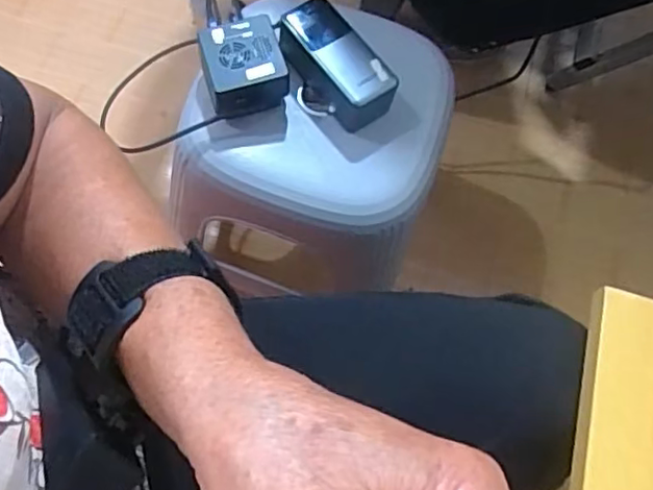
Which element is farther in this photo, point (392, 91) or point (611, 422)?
point (392, 91)

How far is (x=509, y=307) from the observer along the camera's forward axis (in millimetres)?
412

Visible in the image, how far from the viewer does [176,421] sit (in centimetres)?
19.1

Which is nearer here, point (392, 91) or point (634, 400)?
point (634, 400)

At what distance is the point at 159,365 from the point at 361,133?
46.9 cm

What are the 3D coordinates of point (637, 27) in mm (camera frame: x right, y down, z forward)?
(474, -343, 1060)

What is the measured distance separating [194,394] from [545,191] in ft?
2.98

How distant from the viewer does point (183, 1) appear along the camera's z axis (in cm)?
104.5

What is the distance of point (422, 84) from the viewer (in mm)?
662

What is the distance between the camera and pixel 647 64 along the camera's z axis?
1.25 meters

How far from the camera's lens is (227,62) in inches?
23.08

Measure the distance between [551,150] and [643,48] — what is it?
0.18 m

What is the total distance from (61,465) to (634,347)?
11.69 inches

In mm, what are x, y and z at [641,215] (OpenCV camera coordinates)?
(443, -47, 999)

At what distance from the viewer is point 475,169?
1.00m

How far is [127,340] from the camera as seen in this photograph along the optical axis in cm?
21.7

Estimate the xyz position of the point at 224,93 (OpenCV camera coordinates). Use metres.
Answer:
(-0.098, -0.142, 0.577)

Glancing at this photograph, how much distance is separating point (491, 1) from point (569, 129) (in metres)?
0.31

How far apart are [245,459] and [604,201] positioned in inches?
37.00

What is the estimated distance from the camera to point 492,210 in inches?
38.42
